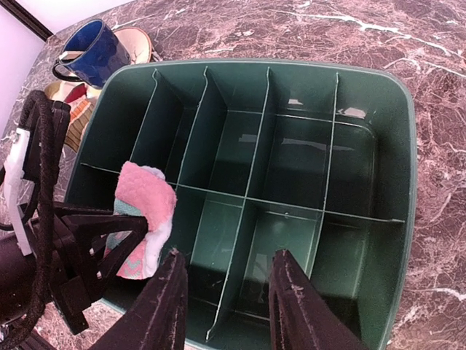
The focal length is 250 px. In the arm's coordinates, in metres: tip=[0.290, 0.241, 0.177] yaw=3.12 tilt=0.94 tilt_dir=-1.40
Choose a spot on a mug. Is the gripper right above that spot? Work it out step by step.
Mug: pixel (99, 54)
Spot straight below the gripper: (271, 256)
Gap right in the image ≈ -0.212 m
Gap up in the image ≈ 0.255 m
Image right, in the arm's axes = (cos(yaw), sin(yaw)) = (cos(3.12), sin(3.12)) = (-1.000, 0.022)
Image up, in the arm's axes = (-sin(yaw), cos(yaw)) = (-0.022, -1.000)
Move = gap right * image right + gap up * image up = -0.212 * (-1.000, 0.022) + 0.255 * (-0.022, -1.000) = (0.206, -0.260) m
Goal = tip + move = (0.290, 0.241) + (0.206, -0.260) = (0.496, -0.019) m
Length of the move = sqrt(0.206^2 + (-0.260)^2) = 0.332 m
Lined up (within 0.02 m)? 0.332 >= 0.02, so no
